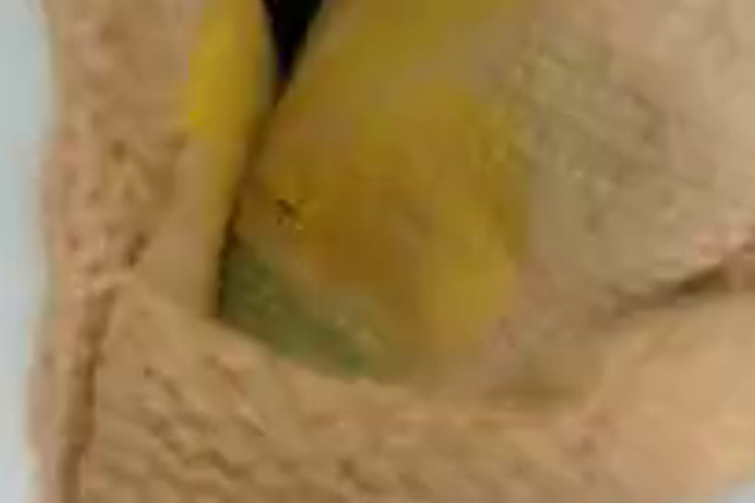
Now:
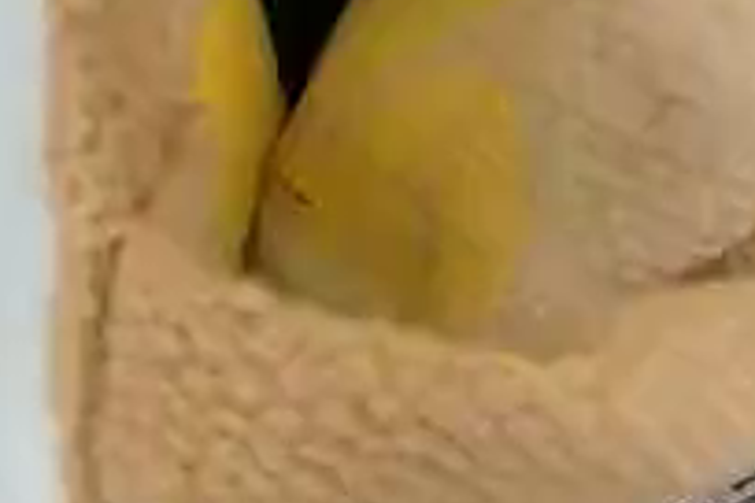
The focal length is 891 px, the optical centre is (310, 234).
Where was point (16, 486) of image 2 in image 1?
out of view
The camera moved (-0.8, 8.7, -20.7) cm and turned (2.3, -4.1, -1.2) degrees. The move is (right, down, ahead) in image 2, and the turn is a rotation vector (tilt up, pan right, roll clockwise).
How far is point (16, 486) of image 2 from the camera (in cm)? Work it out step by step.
Same point in image 1: out of view, so can't triangulate
Estimated depth ≈ 76.4 cm
